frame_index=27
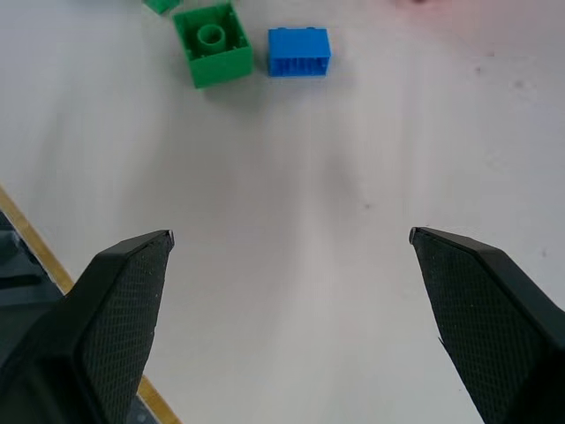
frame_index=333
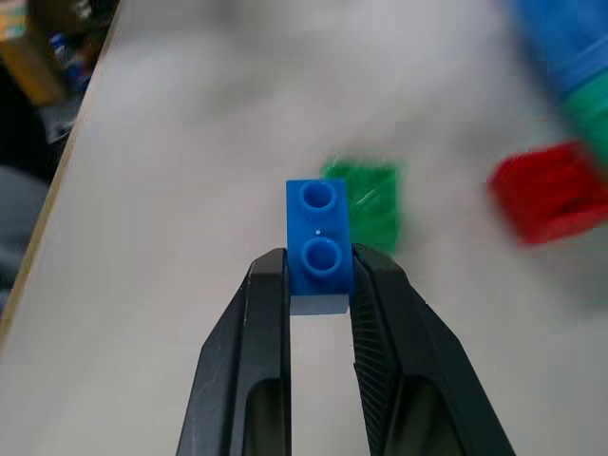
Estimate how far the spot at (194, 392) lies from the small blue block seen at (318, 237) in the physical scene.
4.4cm
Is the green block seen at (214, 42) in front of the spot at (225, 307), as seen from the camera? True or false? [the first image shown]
false
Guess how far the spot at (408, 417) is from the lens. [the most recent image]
6.3cm
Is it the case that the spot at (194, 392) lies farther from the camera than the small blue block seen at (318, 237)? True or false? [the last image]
false
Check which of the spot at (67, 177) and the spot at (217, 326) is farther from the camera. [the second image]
the spot at (67, 177)
